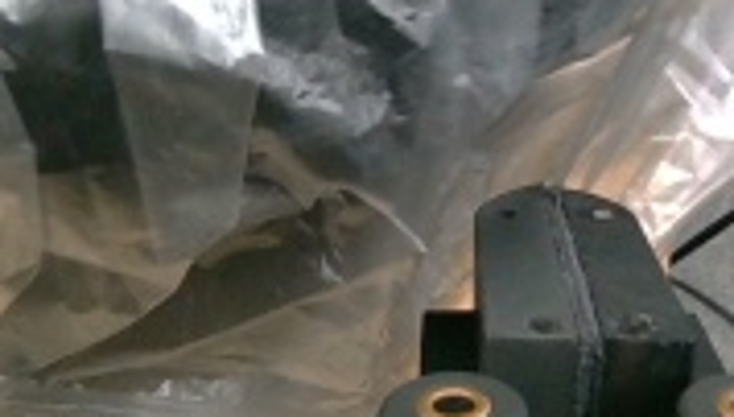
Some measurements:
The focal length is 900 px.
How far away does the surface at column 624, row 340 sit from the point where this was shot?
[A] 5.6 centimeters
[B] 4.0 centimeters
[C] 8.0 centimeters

[C]

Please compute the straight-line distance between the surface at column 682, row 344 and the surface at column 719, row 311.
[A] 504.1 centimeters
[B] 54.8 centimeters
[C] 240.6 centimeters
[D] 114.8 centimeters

[D]

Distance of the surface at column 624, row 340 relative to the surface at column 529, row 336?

0.9 centimeters

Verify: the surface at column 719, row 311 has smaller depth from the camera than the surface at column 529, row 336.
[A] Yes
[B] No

[B]

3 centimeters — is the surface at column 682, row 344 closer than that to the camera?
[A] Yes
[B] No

[B]

